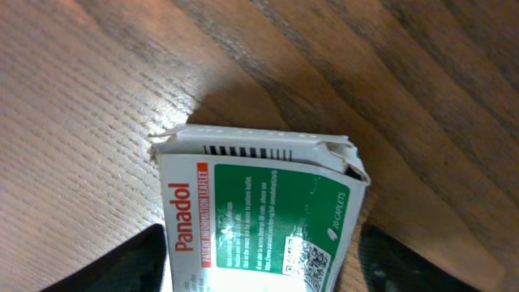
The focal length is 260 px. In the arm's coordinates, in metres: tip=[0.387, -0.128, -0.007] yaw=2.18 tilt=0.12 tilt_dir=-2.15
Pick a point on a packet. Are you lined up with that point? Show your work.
Packet: at (263, 187)
Where the gripper would land: (258, 239)
Offset right in the picture ≈ 0.002 m
Offset up in the picture ≈ 0.033 m
Picture right, in the arm's axes = (cos(yaw), sin(yaw)) = (cos(2.18), sin(2.18)) = (-0.572, 0.820)
Picture up, in the arm's axes = (-sin(yaw), cos(yaw)) = (-0.820, -0.572)
Move = offset right × picture right + offset up × picture up = 0.002 × (-0.572, 0.820) + 0.033 × (-0.820, -0.572) = (-0.028, -0.017) m
Target = tip + move = (0.387, -0.128) + (-0.028, -0.017) = (0.359, -0.145) m
Length of the move = √((-0.028)² + (-0.017)²) = 0.033 m
Lined up (within 0.02 m)? 0.033 ≥ 0.02, so no
